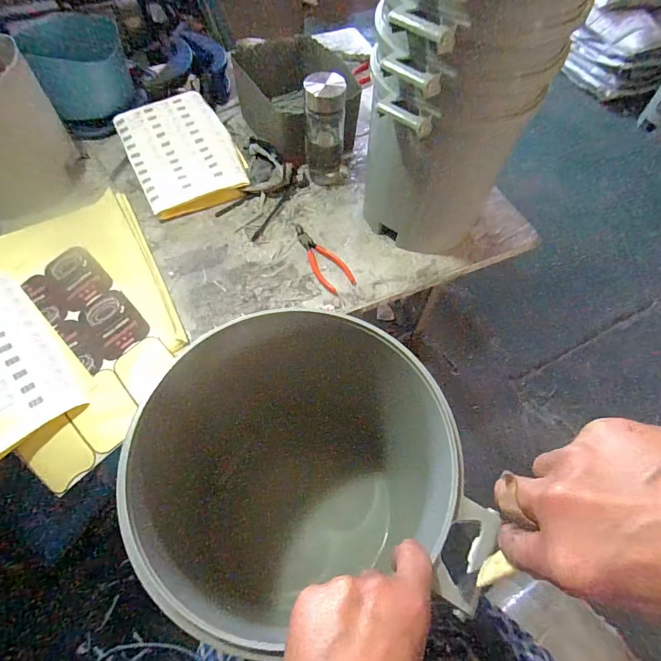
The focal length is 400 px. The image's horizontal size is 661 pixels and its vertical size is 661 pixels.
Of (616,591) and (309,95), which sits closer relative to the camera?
(616,591)

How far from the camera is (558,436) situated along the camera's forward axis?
1.195 m

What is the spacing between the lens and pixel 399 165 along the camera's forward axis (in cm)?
58.7

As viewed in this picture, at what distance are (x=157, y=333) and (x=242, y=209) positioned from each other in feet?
0.959

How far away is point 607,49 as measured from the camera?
1937mm

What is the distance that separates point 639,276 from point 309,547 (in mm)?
1632

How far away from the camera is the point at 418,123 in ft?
1.579

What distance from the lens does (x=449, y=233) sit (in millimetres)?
690

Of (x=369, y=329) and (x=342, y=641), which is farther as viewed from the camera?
(x=369, y=329)

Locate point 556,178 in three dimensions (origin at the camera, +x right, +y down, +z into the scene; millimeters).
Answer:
(1018, -685, 1809)

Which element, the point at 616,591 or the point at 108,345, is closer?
the point at 616,591

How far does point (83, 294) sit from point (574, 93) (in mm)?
2574

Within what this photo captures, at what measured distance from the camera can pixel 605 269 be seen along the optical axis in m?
1.573

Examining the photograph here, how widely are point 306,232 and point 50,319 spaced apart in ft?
1.407

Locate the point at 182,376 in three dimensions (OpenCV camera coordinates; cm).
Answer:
(-11.9, 3.7, 32.6)

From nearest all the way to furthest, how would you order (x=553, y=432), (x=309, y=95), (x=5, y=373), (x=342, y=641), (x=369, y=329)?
(x=342, y=641) < (x=369, y=329) < (x=5, y=373) < (x=309, y=95) < (x=553, y=432)

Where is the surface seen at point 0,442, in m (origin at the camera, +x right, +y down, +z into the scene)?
(-0.418, 0.141, 0.519)

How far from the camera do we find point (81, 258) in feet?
2.221

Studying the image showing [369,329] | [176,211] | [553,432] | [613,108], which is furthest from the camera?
[613,108]

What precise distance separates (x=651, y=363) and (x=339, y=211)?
50.82 inches

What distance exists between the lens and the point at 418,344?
125.8 centimetres

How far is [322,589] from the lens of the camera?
22.3 cm

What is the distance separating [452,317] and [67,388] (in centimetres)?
109.4
